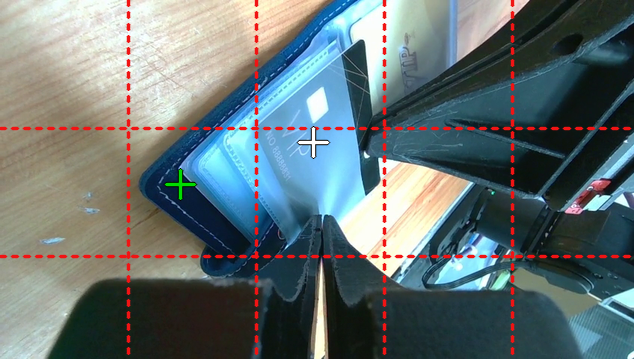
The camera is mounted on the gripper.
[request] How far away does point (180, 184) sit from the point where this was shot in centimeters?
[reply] 9.5cm
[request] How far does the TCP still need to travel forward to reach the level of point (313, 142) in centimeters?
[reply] 1.0cm
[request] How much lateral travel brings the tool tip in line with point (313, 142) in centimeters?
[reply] 0.2cm left
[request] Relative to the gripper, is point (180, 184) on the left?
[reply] yes
